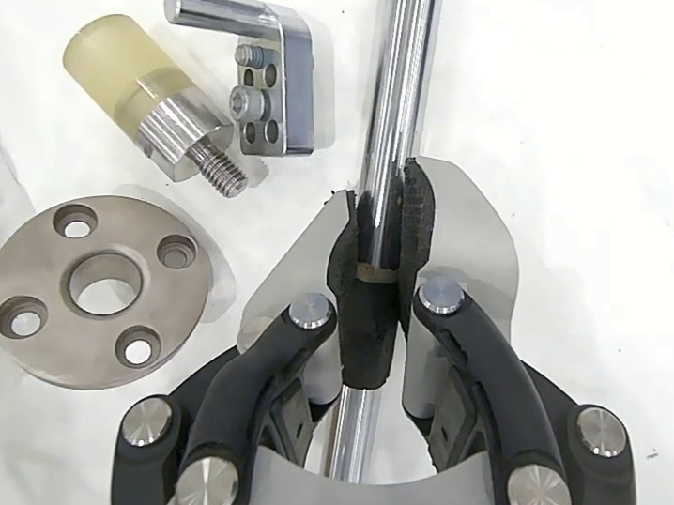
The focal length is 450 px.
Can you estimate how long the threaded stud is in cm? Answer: Looks like 6.2 centimeters.
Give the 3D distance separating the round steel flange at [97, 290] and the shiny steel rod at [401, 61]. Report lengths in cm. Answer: I'd say 12.9 centimeters.
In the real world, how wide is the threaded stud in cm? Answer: I'd say 2.4 centimeters.
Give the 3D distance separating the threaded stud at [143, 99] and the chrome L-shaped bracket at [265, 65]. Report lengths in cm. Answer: They're about 3.5 centimeters apart.
